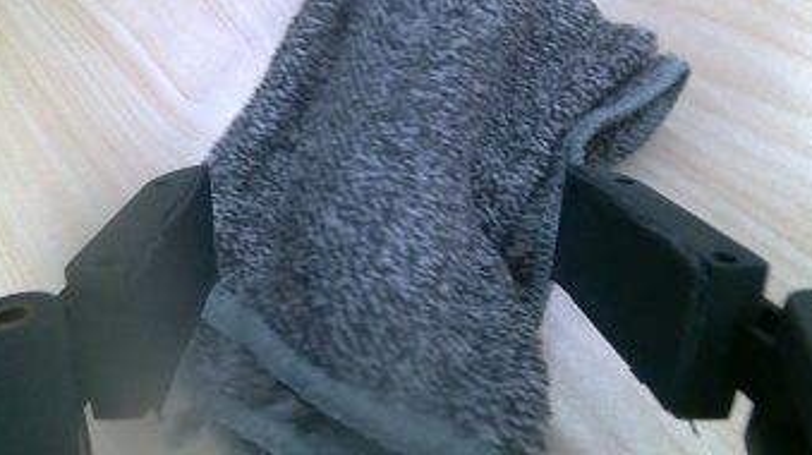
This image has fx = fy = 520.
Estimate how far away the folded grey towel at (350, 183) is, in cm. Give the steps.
Actual size ≈ 7.8 cm
Edge pixels: (224, 134), (552, 261)
Size in the image = √((552 - 224)² + (261 - 134)²) = 352 px
Distance from the camera = focal length × actual size / size in the image = 520 × 7.8 / 352 = 11.5 cm
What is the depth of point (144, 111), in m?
0.168
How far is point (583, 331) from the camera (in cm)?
12.7
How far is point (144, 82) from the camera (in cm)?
17.3
